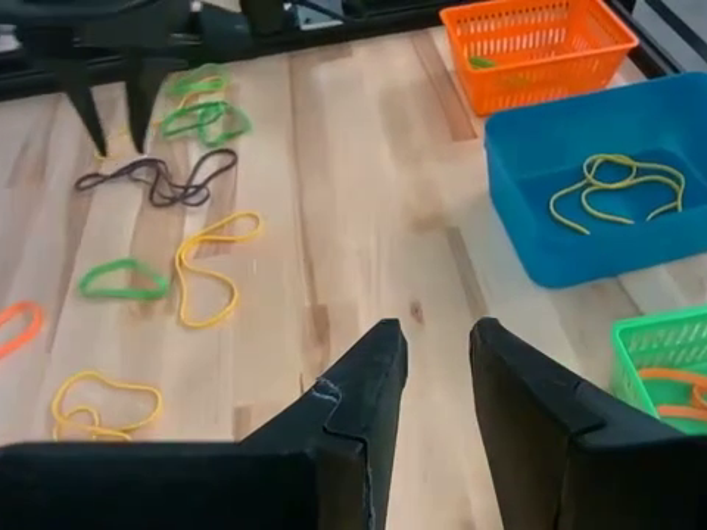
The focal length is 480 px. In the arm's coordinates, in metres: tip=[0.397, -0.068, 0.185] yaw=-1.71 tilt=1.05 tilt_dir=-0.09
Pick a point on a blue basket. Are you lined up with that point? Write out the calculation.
Blue basket: at (676, 122)
Going straight down, the gripper lands at: (449, 519)
Gap right in the image ≈ 0.204 m
Gap up in the image ≈ 0.278 m
Image right, in the arm's axes = (cos(yaw), sin(yaw)) = (cos(-1.71), sin(-1.71)) = (-0.139, -0.990)
Image up, in the arm's axes = (-sin(yaw), cos(yaw)) = (0.990, -0.139)
Move = gap right × image right + gap up × image up = 0.204 × (-0.139, -0.990) + 0.278 × (0.990, -0.139) = (0.247, -0.241) m
Goal = tip + move = (0.397, -0.068) + (0.247, -0.241) = (0.644, -0.309) m
Length of the move = √(0.247² + (-0.241)²) = 0.345 m
Lined up (within 0.02 m)? 0.345 ≥ 0.02, so no
